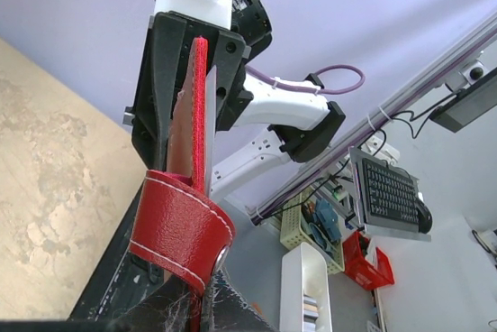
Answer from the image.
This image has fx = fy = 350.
Operator: What would you say the width of the red leather near (x=181, y=231) is, in m? Leave out the unit.
Robot: 0.024
